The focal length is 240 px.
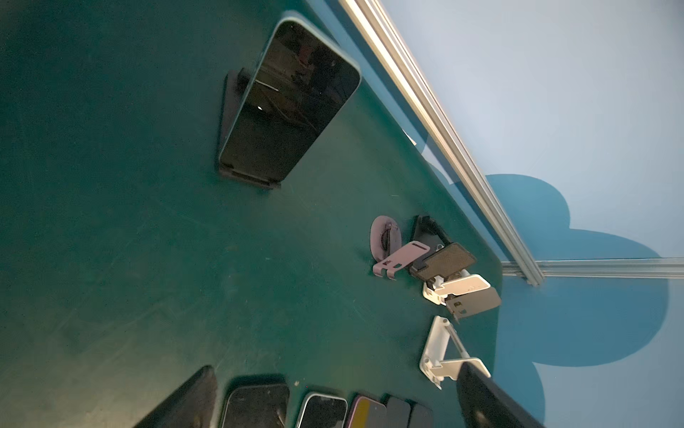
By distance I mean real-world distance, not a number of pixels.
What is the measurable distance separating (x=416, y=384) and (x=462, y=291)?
7.21 inches

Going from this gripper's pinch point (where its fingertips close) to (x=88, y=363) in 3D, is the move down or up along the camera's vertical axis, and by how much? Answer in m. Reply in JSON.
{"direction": "down", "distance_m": 0.041}

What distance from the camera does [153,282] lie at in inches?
8.43

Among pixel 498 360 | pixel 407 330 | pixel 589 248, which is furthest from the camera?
pixel 498 360

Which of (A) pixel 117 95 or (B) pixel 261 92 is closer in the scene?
(B) pixel 261 92

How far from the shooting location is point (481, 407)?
0.076 m

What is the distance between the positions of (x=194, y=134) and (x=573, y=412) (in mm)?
894

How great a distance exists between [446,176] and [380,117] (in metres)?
0.208

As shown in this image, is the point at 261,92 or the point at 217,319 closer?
the point at 261,92

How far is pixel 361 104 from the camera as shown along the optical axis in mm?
409

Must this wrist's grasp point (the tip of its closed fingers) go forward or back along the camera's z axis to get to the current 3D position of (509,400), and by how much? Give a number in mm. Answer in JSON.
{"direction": "back", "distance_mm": 23}

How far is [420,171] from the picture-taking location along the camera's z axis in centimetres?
51.1

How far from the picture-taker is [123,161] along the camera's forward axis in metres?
0.208

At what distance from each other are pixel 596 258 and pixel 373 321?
0.640m

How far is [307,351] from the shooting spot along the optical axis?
1.005 ft

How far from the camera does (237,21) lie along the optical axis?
0.926ft

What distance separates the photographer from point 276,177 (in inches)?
10.67

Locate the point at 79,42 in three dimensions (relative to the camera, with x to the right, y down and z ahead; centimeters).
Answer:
(-21.2, -14.9, 19.7)

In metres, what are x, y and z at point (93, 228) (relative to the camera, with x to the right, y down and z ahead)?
(-0.197, -0.006, 0.193)

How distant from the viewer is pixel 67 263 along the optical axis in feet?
0.598

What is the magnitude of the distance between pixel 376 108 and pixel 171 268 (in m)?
0.391

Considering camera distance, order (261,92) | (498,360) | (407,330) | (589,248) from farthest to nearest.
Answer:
1. (498,360)
2. (589,248)
3. (407,330)
4. (261,92)

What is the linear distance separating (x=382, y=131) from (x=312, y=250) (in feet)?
0.844

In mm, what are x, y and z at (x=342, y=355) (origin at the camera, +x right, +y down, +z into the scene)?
(7, 159, 340)

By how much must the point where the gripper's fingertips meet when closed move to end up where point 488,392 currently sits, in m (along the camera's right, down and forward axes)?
(0.049, -0.005, -0.019)

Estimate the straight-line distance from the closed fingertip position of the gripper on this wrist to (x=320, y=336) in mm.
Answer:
239

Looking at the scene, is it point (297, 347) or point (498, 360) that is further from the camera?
point (498, 360)
